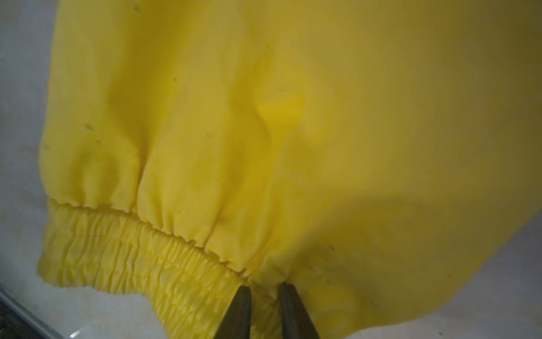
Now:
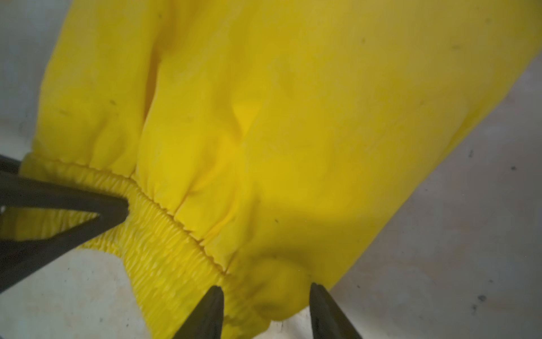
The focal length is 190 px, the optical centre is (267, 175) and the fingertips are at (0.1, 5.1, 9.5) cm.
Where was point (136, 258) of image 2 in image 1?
[167, 302]
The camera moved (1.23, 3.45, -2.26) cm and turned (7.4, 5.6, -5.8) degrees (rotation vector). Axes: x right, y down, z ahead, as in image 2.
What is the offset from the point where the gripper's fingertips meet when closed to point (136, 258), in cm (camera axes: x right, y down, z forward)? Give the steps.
Match in image 1: (167, 302)
Lens distortion: small
With the camera's turn undone = (167, 302) rotated by (-7.4, -5.6, 5.8) degrees = (113, 337)
Shift in y = 337 - 258 = 79 px
Pixels from centre = 337 - 175 = 162 px
Depth = (focal length * move down - pixels from centre * move ahead) / shift = (190 * 3.45 - 162 * (-2.26)) / 79 = (655.5 - (-366.12)) / 79 = 1021.62 / 79 = 12.9 cm
Right of the camera ~ -8.9 cm
Down from the camera ~ 5.2 cm
Offset = (right, down, depth) - fingertips = (-8.9, 5.2, 12.9) - (0.1, 5.1, 9.5) = (-9.0, 0.1, 3.4) cm
Between the fingers? no
